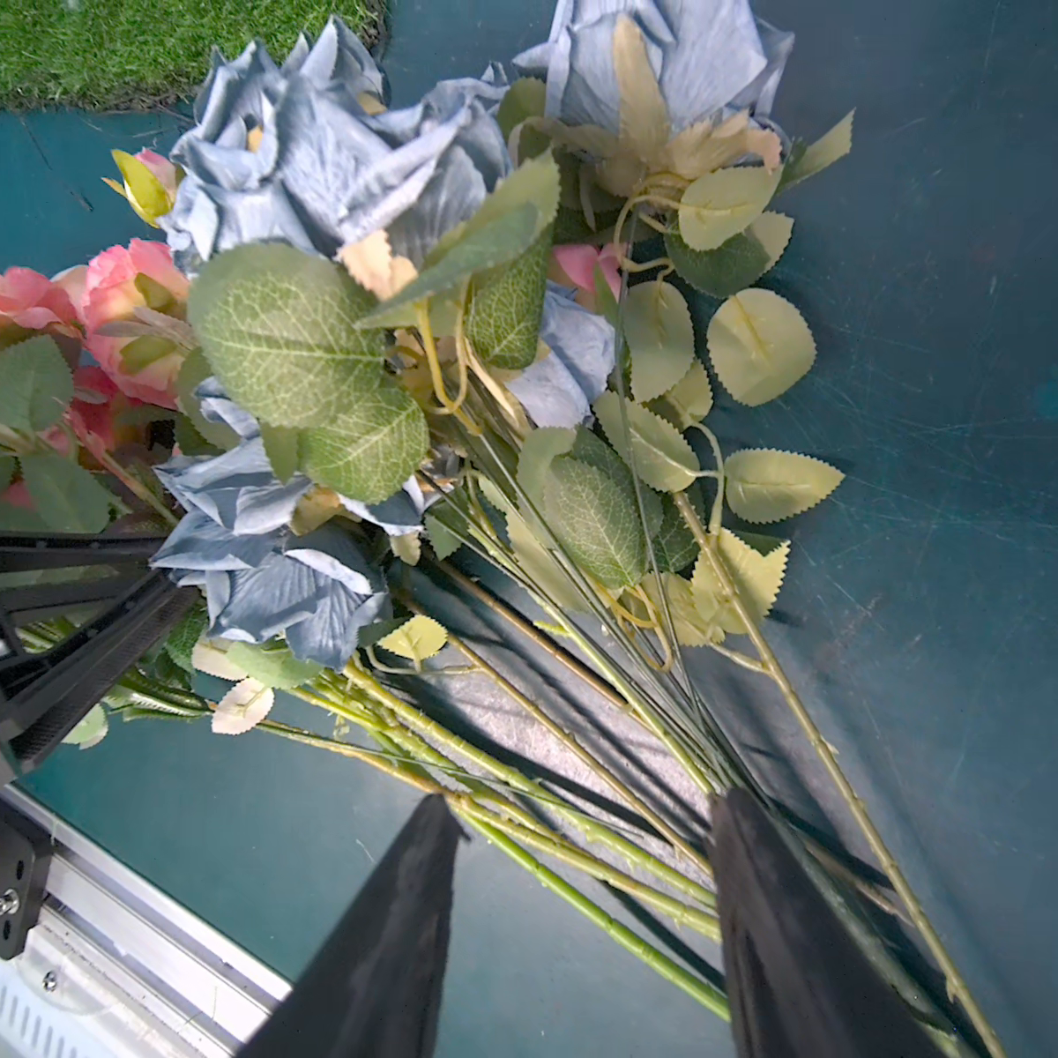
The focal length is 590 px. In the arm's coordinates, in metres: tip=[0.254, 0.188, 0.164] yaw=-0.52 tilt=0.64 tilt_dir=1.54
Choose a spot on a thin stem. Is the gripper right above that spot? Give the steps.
Thin stem: at (692, 519)
Spot straight below the gripper: (697, 672)
Gap right in the image ≈ 0.002 m
Gap up in the image ≈ 0.055 m
Image right, in the arm's axes = (cos(yaw), sin(yaw)) = (cos(-0.52), sin(-0.52)) = (0.868, -0.497)
Image up, in the arm's axes = (-sin(yaw), cos(yaw)) = (0.497, 0.868)
Move = gap right · image right + gap up · image up = 0.002 · (0.868, -0.497) + 0.055 · (0.497, 0.868) = (0.029, 0.047) m
Target = tip + move = (0.254, 0.188) + (0.029, 0.047) = (0.283, 0.235) m
Length of the move = √(0.029² + 0.047²) = 0.055 m
Lined up (within 0.02 m)? 0.055 ≥ 0.02, so no
